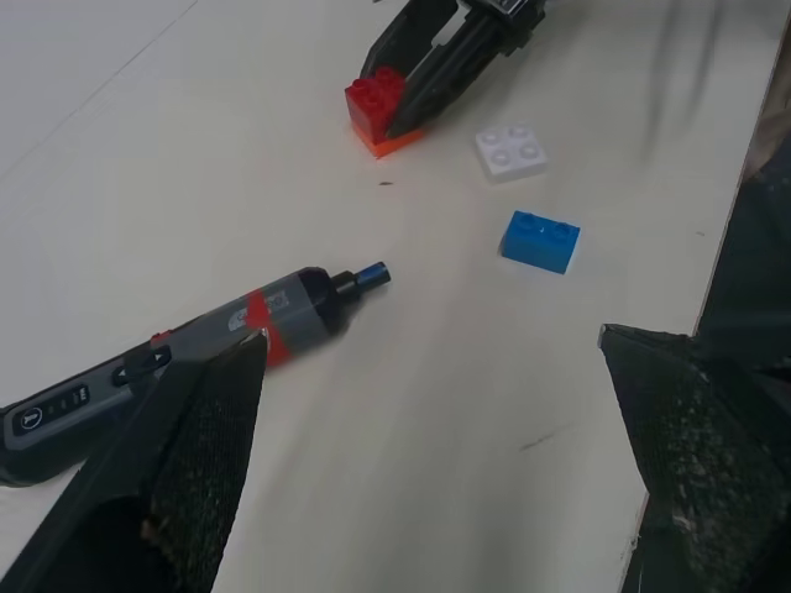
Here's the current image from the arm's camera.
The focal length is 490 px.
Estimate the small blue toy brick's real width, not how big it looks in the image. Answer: ~0.022 m
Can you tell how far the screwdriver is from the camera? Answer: ~0.188 m
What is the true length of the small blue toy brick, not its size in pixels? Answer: ~0.031 m
